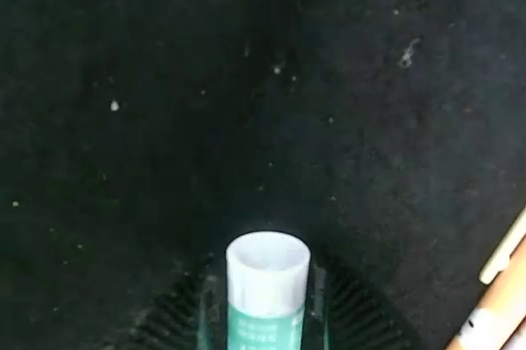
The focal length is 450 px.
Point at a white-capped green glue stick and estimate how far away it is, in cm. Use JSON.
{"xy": [267, 262], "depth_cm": 10.7}
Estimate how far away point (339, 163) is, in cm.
11.0
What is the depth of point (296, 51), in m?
0.099
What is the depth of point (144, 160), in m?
0.111
